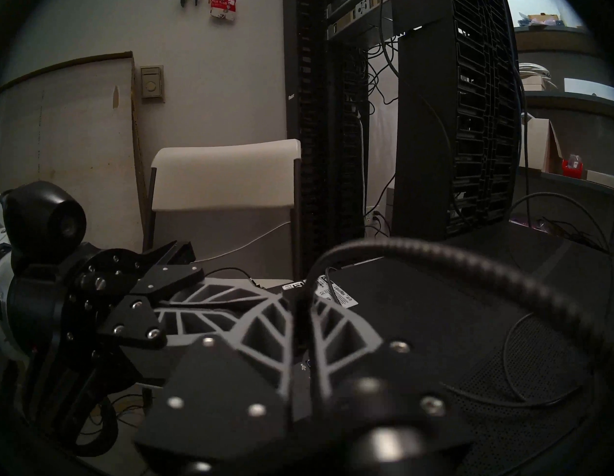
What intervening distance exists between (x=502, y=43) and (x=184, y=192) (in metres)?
0.917

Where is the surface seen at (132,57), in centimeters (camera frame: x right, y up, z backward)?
(-58.2, 60.0, -62.0)

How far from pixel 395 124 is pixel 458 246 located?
119.7cm

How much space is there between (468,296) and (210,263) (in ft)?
3.345

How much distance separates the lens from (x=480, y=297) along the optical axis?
9.39 inches

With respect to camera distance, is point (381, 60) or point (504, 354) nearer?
point (504, 354)

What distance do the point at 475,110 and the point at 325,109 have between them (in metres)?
0.645

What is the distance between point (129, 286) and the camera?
11.2 cm

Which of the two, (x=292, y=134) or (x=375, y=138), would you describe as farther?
(x=375, y=138)

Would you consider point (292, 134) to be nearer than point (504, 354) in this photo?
No

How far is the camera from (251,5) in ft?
2.605

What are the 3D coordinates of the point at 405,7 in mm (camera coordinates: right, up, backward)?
(200, 460, -374)

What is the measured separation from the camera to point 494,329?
0.192 meters

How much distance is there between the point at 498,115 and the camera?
0.433 metres

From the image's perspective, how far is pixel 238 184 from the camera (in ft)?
2.333

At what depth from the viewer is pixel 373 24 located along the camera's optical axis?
2.198 feet

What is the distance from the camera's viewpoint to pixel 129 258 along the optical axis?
0.125 metres

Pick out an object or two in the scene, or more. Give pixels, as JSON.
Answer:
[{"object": "cable", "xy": [466, 259]}]
